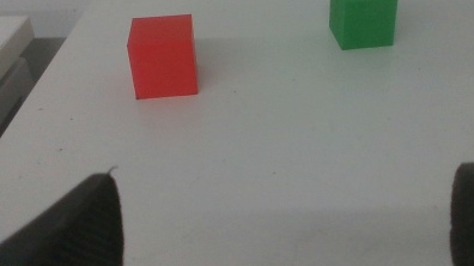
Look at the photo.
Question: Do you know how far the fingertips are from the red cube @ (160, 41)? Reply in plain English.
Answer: From the fingertips, the distance to the red cube @ (160, 41) comes to 32.9 cm.

